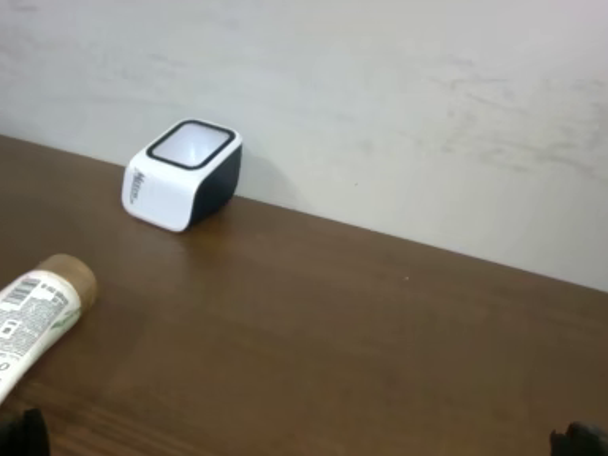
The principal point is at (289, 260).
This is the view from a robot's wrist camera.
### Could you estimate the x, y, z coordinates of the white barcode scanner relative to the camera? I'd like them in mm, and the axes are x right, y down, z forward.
(-113, -78, 525)

